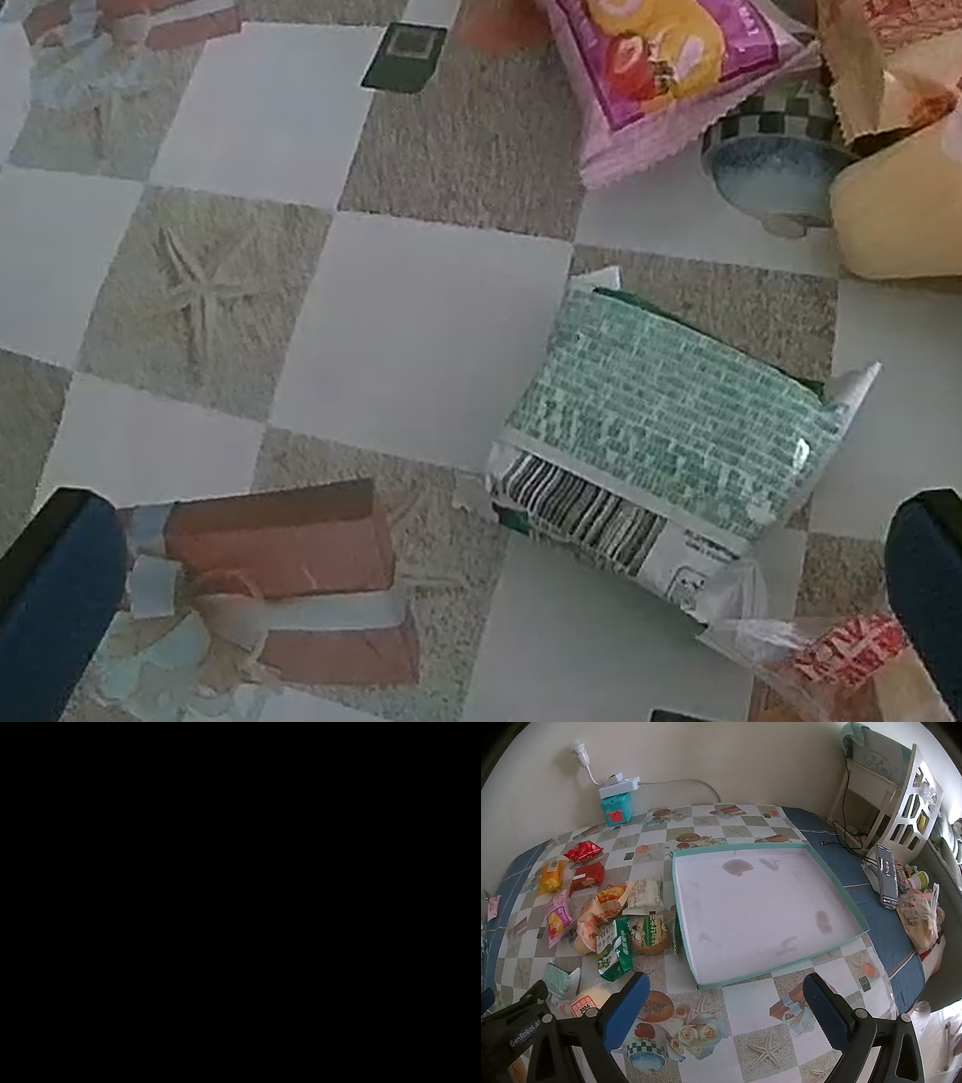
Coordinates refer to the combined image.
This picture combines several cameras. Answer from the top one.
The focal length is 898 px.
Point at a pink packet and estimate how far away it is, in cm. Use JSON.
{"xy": [631, 5], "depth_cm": 20.2}
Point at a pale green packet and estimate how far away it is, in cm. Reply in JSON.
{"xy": [660, 442], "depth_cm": 16.7}
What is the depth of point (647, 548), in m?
0.159
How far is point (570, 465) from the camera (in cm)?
17.0
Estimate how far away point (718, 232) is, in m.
0.213
